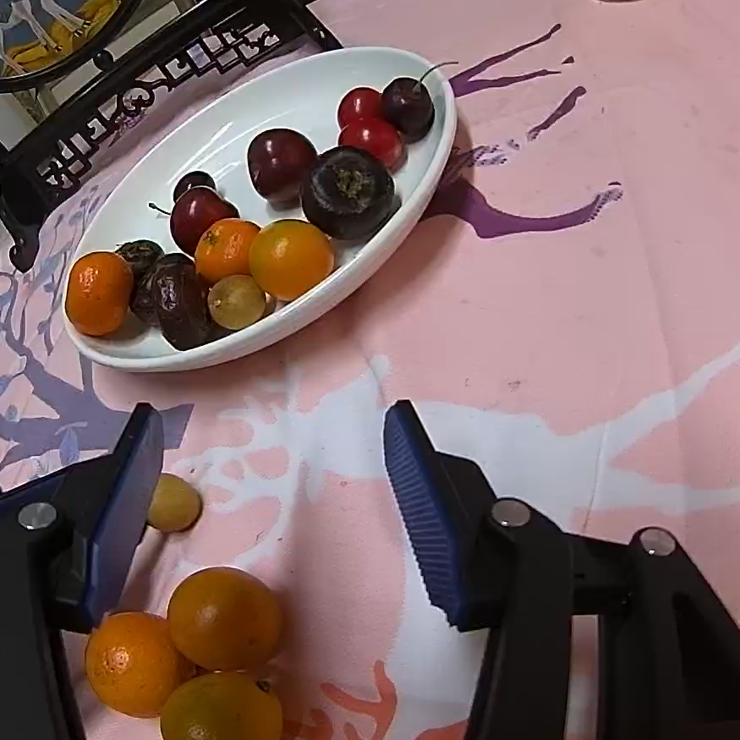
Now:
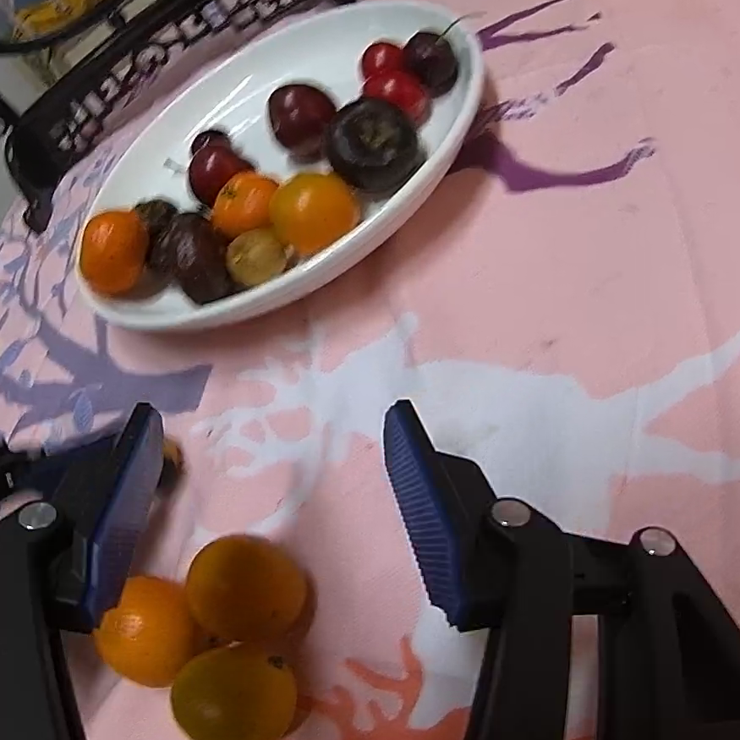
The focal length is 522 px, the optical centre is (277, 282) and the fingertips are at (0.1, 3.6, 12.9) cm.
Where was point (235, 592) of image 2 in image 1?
[218, 620]
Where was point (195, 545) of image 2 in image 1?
[177, 579]
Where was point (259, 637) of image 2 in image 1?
[240, 665]
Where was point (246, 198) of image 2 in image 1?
[227, 244]
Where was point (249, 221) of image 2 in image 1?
[229, 266]
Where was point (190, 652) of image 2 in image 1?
[176, 682]
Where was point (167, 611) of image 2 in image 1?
[152, 645]
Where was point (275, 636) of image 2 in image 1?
[255, 664]
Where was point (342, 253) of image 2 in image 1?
[319, 297]
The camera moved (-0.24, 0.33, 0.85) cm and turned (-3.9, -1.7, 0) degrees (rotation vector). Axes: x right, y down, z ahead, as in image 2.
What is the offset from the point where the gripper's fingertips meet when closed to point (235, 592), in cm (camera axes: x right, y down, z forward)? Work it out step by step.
In image 1: (218, 620)
Lens distortion: too large to triangulate
Depth ~ 12.9 cm
Right of the camera ~ -1.2 cm
Down from the camera ~ 8.8 cm
Offset = (right, down, depth) - fingertips = (-1.2, 8.8, 12.9) - (0.1, 3.6, 12.9) = (-1.3, 5.2, 0.0) cm
Between the fingers? no
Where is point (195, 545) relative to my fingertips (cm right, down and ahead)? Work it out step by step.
In image 1: (177, 579)
Lens distortion: too large to triangulate
Depth ~ 17.9 cm
Right of the camera ~ -3.1 cm
Down from the camera ~ 10.0 cm
Offset = (right, down, depth) - fingertips = (-3.1, 10.0, 17.9) - (0.1, 3.6, 12.9) = (-3.2, 6.4, 5.0) cm
Between the fingers? no
